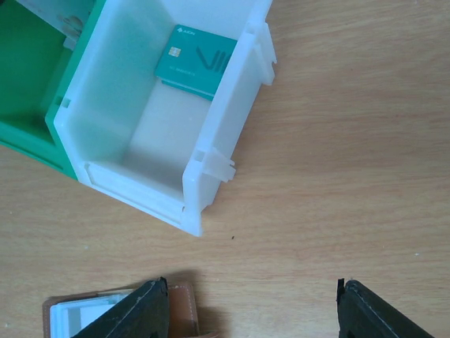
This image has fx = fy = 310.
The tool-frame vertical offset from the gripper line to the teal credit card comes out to 5.5 cm up.
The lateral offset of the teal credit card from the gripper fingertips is 5.2 cm to the left.
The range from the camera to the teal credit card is 27.8 cm.
